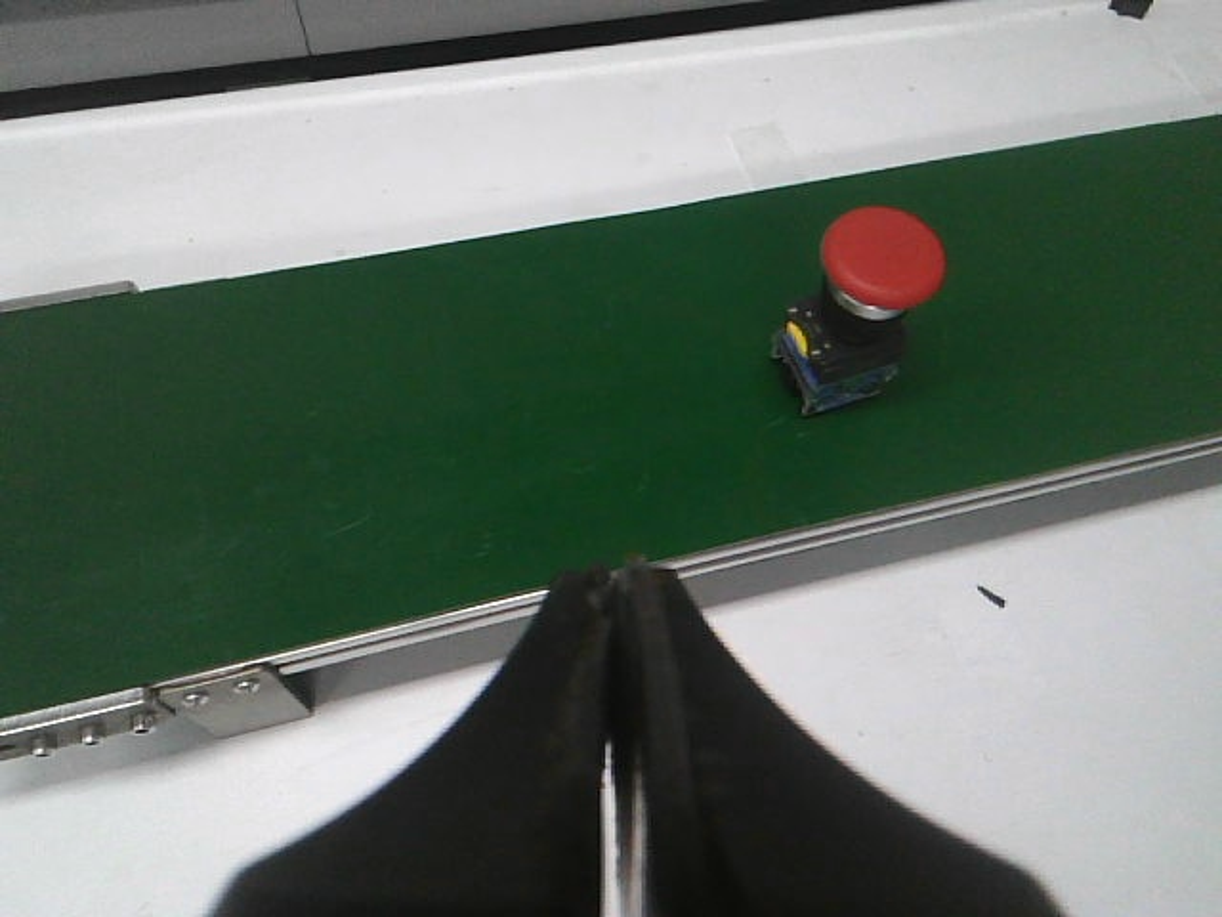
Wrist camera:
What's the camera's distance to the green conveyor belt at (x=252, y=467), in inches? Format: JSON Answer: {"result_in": 12.6}
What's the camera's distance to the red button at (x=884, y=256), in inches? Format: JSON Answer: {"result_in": 11.0}
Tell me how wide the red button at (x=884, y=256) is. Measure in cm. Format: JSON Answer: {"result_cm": 3.6}
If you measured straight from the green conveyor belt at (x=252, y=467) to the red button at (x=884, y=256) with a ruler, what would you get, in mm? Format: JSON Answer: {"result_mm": 217}
